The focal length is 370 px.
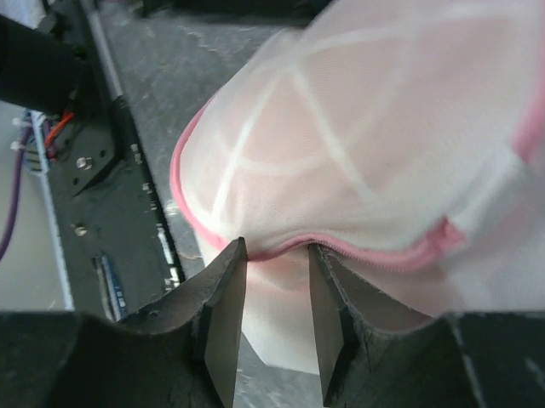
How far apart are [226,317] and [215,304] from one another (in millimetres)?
18

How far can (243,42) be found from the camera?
230 mm

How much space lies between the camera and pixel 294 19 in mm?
148

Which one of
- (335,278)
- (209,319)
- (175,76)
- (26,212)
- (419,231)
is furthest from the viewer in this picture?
(26,212)

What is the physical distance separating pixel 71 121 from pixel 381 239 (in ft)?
0.946

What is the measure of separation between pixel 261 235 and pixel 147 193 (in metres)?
0.152

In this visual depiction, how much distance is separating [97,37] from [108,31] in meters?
0.012

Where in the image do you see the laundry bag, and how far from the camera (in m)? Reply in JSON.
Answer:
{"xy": [398, 127], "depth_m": 0.128}

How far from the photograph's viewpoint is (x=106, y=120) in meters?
0.287

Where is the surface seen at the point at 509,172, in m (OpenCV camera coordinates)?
(0.072, -0.009, 0.110)

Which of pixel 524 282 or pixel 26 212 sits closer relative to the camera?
pixel 524 282

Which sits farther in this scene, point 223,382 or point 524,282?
point 524,282

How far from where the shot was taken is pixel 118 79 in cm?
30.3

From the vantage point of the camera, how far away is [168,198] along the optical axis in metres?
0.254

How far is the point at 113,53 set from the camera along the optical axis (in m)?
0.310

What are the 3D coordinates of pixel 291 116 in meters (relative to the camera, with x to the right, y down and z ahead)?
(0.008, -0.035, 0.146)

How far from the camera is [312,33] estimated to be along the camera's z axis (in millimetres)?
152

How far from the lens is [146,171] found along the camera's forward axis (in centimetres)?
27.0
